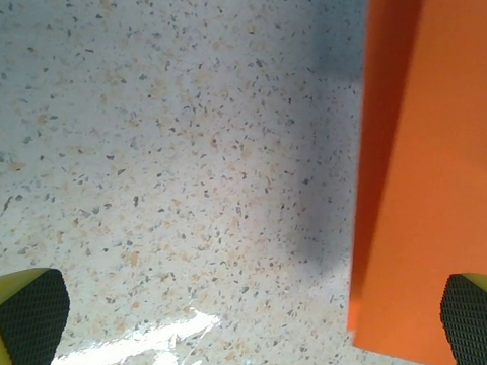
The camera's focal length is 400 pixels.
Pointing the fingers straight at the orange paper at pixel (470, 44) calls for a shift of 8.2 cm to the right and 3.9 cm up.
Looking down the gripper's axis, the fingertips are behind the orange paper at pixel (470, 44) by 8.6 cm.
